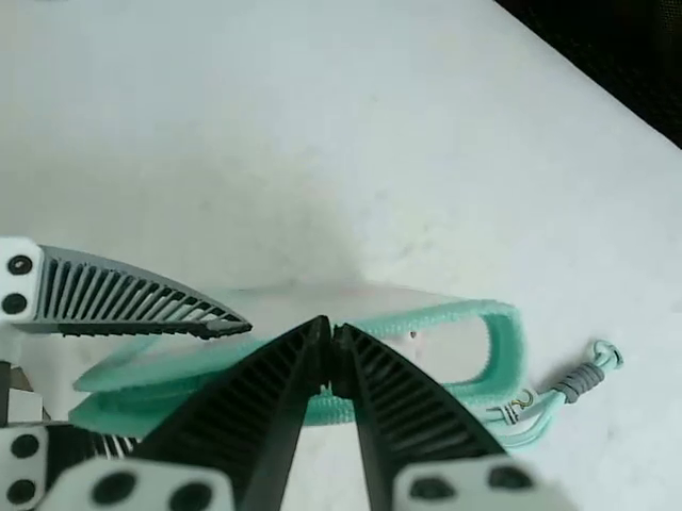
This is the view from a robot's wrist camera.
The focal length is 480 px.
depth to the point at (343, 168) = 14.3 inches
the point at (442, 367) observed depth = 12.7 inches
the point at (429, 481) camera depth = 3.1 inches
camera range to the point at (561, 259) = 14.3 inches
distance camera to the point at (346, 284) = 13.2 inches
